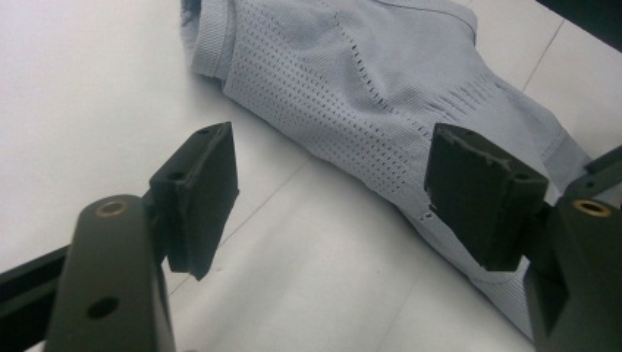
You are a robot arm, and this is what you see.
Prompt: For this image, determine the depth of the spot at (206, 31).
Response: Approx. 16.9 centimeters

Prompt: For this image, determine the depth of the spot at (151, 207).
Response: Approx. 7.7 centimeters

Prompt: For this image, determine the depth of the spot at (185, 330).
Response: Approx. 14.0 centimeters

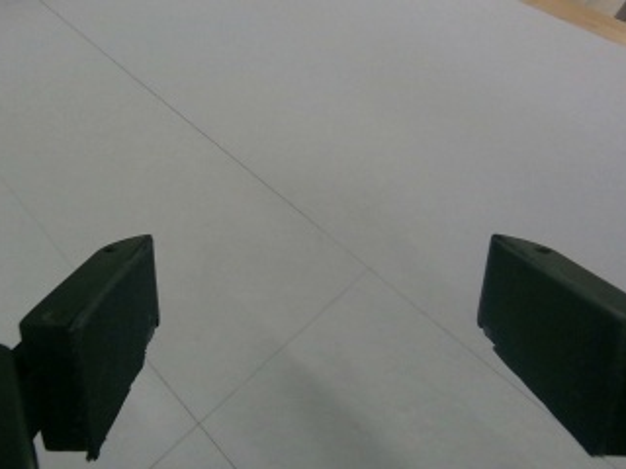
Prompt: For this image, determine the depth of the spot at (435, 344).
Response: Approx. 17.4 centimeters

Prompt: For this image, determine the depth of the spot at (403, 127).
Response: Approx. 25.1 centimeters

Prompt: For this image, determine the depth of the spot at (249, 411).
Response: Approx. 15.0 centimeters

